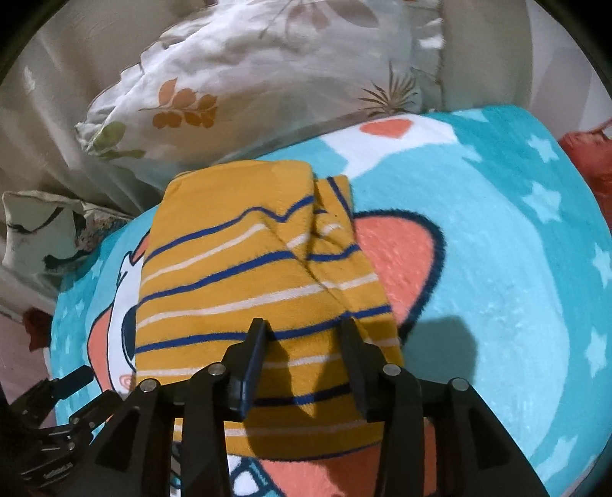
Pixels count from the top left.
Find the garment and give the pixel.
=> (245, 283)
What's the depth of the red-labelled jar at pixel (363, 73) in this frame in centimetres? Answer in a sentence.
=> There isn't a red-labelled jar in this view.
